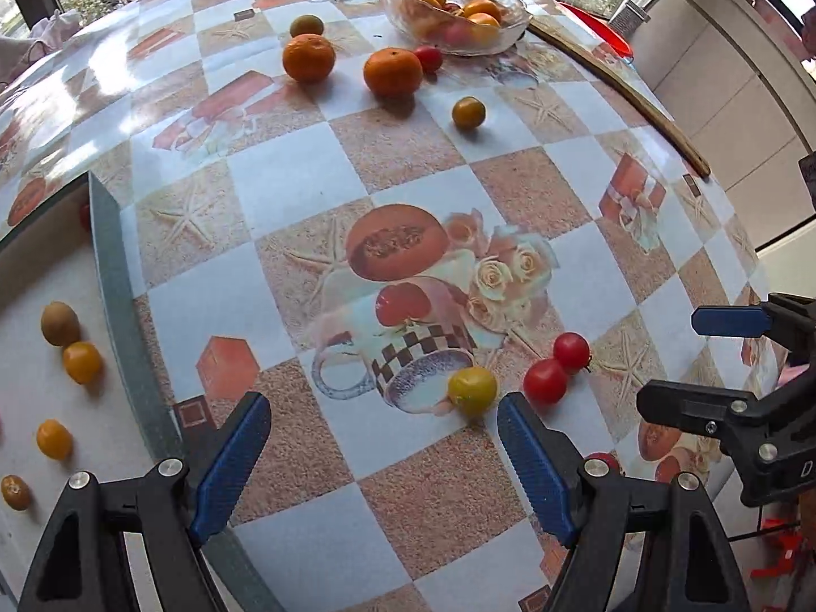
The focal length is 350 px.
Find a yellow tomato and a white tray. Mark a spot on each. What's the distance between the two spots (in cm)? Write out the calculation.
Yellow tomato: pixel (472, 390), depth ≈ 14.2 cm
White tray: pixel (109, 267), depth ≈ 13.1 cm
Offset in the image plane ≈ 18.0 cm
Depth offset = 14.2 − 13.1 = 1.1 cm
Straight-line distance = √(offset in the image plane² + depth offset²) = √(18.0² + 1.1²) = 18.0 cm
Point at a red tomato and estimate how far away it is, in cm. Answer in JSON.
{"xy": [427, 57], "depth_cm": 20.3}
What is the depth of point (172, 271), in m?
0.159
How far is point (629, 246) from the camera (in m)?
0.194
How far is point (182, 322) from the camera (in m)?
0.153
